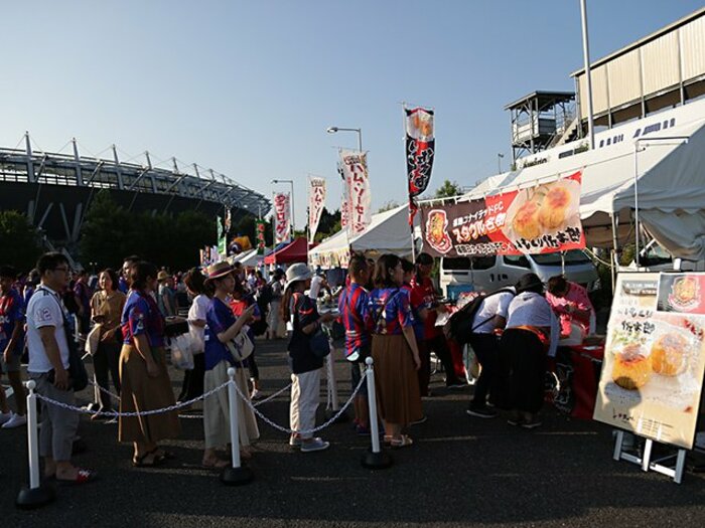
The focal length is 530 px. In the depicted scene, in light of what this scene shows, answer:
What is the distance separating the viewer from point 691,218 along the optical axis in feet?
18.6

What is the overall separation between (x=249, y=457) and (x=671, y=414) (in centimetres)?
332

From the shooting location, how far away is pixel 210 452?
454cm

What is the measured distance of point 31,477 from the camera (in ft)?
12.7

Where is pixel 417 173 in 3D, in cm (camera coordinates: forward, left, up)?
(888, -109, 152)

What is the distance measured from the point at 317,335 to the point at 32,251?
45531 mm

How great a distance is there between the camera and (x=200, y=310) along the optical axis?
15.7 ft

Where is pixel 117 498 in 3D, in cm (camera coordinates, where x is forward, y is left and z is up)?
(397, 177, -176)

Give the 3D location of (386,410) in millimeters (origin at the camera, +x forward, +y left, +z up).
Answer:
(4711, -301, -1311)

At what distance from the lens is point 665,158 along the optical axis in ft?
18.5

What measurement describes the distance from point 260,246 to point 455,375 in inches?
704

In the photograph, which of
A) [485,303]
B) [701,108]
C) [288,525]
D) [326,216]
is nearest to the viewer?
[288,525]

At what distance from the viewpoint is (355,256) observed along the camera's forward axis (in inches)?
206

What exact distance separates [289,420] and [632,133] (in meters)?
11.3

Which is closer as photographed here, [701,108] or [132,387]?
[132,387]

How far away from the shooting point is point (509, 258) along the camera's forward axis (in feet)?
44.4

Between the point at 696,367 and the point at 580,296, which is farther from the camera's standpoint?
the point at 580,296

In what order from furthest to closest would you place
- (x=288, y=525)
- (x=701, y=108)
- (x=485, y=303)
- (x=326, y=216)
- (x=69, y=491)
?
(x=326, y=216), (x=701, y=108), (x=485, y=303), (x=69, y=491), (x=288, y=525)

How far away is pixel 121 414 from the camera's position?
434cm

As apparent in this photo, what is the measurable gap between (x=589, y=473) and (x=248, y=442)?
9.11ft

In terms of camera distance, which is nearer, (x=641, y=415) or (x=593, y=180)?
(x=641, y=415)

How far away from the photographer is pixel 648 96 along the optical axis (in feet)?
87.6

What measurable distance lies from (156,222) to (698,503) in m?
52.1
